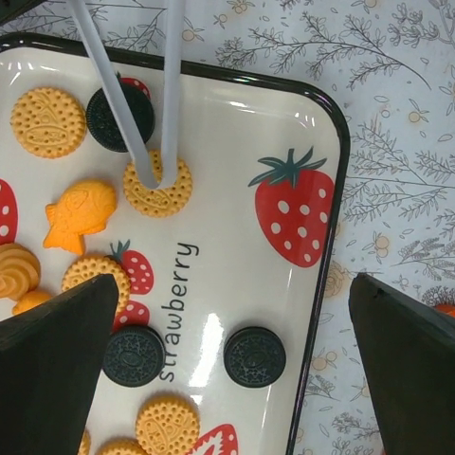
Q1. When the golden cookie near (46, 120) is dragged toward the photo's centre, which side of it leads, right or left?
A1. Right.

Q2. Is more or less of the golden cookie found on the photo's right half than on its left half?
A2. Less.

